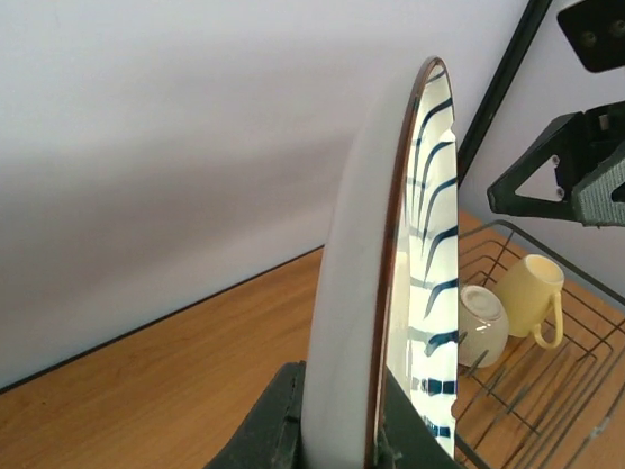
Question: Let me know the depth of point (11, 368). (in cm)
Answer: 43.2

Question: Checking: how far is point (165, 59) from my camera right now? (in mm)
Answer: 355

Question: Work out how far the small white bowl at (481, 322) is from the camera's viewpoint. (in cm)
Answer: 55.3

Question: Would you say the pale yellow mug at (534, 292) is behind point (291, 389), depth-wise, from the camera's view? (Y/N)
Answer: Y

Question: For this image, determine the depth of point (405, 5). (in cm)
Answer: 52.0

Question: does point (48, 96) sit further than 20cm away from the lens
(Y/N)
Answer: Y

